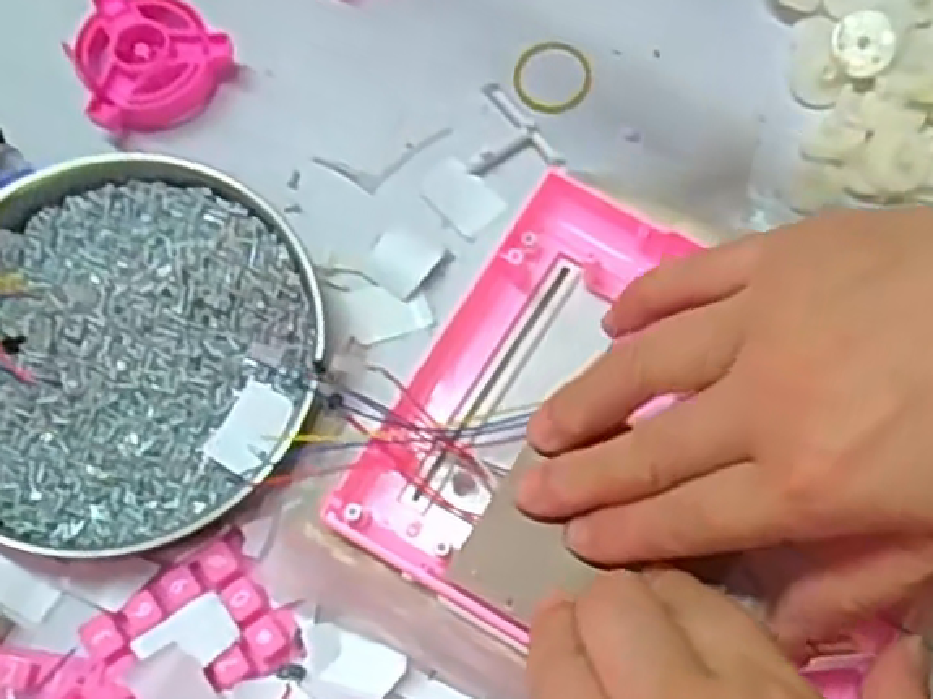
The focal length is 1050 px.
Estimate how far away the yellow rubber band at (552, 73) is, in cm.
38.9
